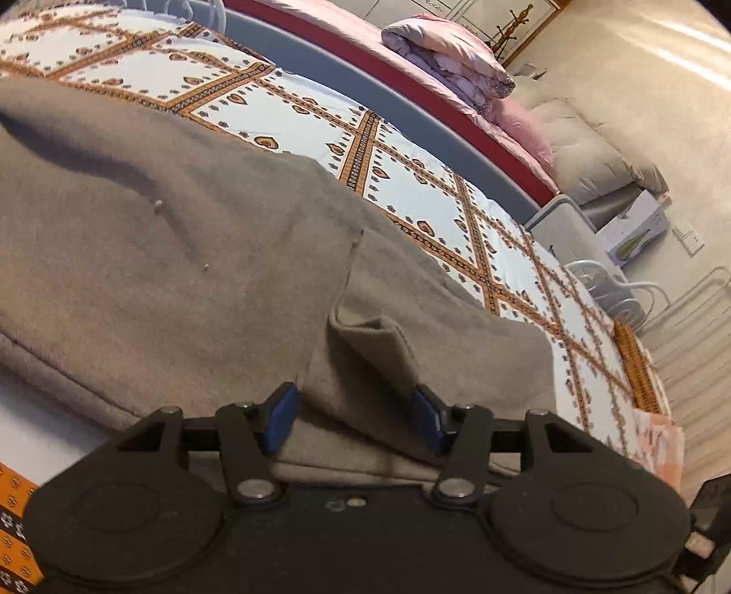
distance from camera to pixel column 577, row 446 (cm)? No need to be exact.

7

Next, the distance between pixel column 340, row 442 and pixel column 564, row 543. (in cm) No need to be exact.

13

At what distance from the camera does pixel column 388, row 237 appear (cm)? No need to be exact.

28

Is it pixel column 554, row 67 or pixel column 564, row 543 that's farther from the camera?

pixel column 554, row 67

Using depth, how far is pixel column 554, row 67 from pixel column 388, row 237 (cm)? No need to be exact.

309

If you measured from the camera, would pixel column 340, row 442 or pixel column 548, row 548 be closer?

pixel column 548, row 548

What distance separates pixel column 141, row 295 from the camera (cm)? No need to be exact.

15

